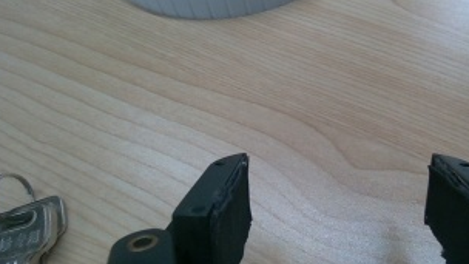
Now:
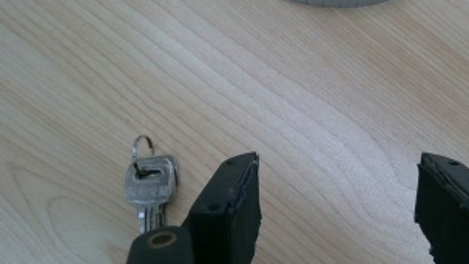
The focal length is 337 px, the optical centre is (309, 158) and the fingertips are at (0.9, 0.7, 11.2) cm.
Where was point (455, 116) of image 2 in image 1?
[399, 82]
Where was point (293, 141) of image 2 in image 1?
[213, 149]
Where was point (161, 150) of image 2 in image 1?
[45, 195]
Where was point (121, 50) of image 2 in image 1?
[5, 100]
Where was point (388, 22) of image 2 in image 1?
[301, 16]
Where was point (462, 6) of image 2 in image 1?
out of view
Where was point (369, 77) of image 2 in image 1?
[291, 67]
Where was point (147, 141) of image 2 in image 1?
[22, 184]
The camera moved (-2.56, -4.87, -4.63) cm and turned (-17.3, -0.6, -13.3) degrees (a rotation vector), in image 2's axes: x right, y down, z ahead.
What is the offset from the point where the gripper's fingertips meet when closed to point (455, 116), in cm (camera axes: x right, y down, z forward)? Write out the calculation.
In image 1: (399, 82)
Lens distortion: small
Without the rotation = (399, 82) rotated by (17.3, 0.6, 13.3) degrees = (443, -8)
Shift in y = -8 - 116 = -124 px
Pixels from centre = -8 - 158 = -166 px
Depth = (focal length × move down - pixels from centre × move ahead) / shift = (337 × (-4.87) - (-166) × (-4.63)) / (-124) = (-1641.19 - 768.58) / (-124) = -2409.77 / (-124) = 19.4 cm
Right of the camera = (x - centre x) × depth / focal length = (455 - 309) × 19.4 / 337 = 8.4 cm
Down from the camera = (y - centre y) × depth / focal length = (116 - 158) × 19.4 / 337 = -2.4 cm
From the fingertips = (right, down, depth) - fingertips = (8.4, -2.4, 19.4) - (0.9, 0.7, 11.2) = (7.5, -3.1, 8.2) cm
If I closed now, would that point be between the fingertips? no
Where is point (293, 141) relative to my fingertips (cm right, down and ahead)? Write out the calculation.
In image 1: (213, 149)
Lens distortion: small
Without the rotation = (213, 149) rotated by (17.3, 0.6, 13.3) degrees = (228, 21)
Shift in y = 21 - 141 = -120 px
Pixels from centre = 21 - 158 = -137 px
Depth = (focal length × move down - pixels from centre × move ahead) / shift = (337 × (-4.87) - (-137) × (-4.63)) / (-120) = (-1641.19 - 634.31) / (-120) = -2275.5 / (-120) = 19.0 cm
Right of the camera = (x - centre x) × depth / focal length = (293 - 309) × 19.0 / 337 = -0.9 cm
Down from the camera = (y - centre y) × depth / focal length = (141 - 158) × 19.0 / 337 = -1.0 cm
From the fingertips = (right, down, depth) - fingertips = (-0.9, -1.0, 19.0) - (0.9, 0.7, 11.2) = (-1.8, -1.7, 7.8) cm
If I closed now, would that point be between the fingertips? no
